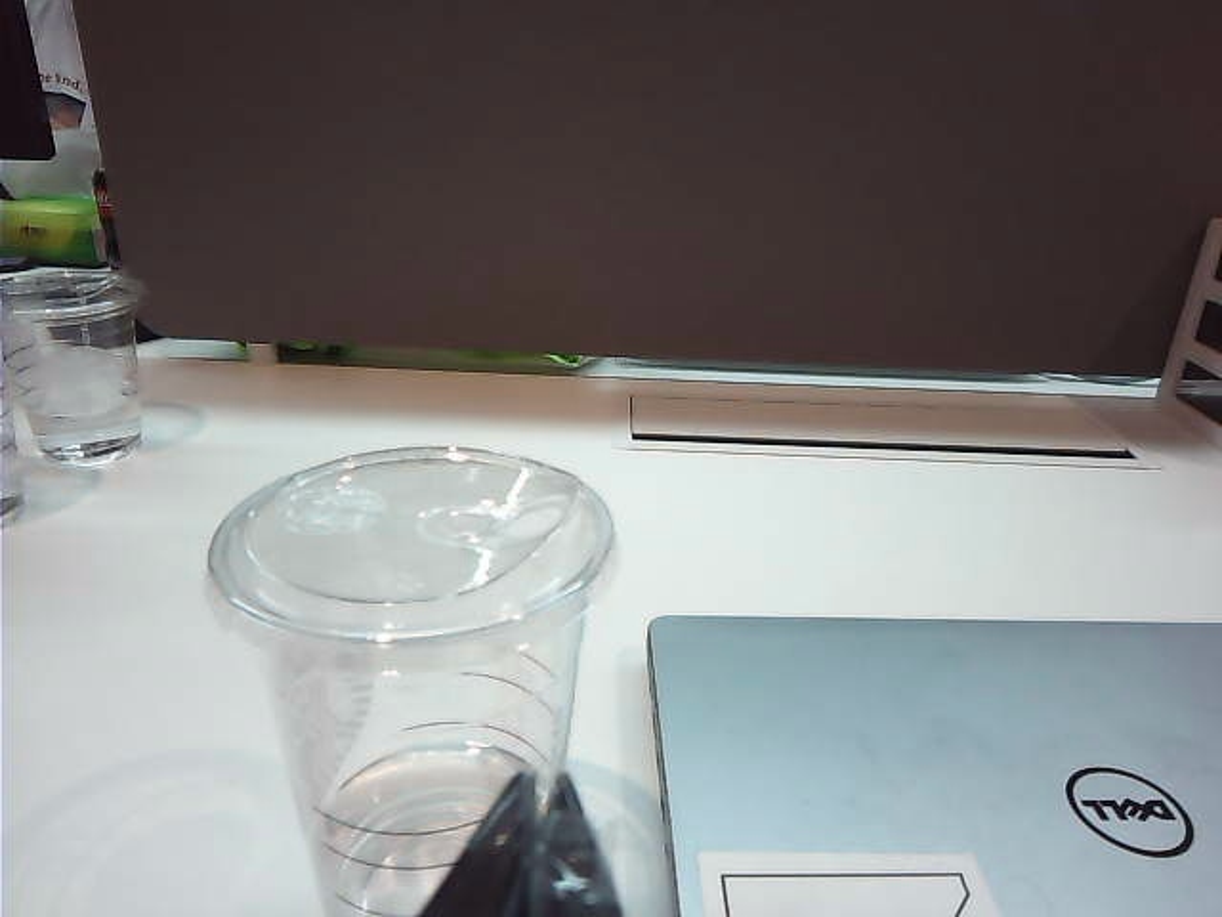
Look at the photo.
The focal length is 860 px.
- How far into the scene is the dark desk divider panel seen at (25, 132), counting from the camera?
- about 28.4 inches
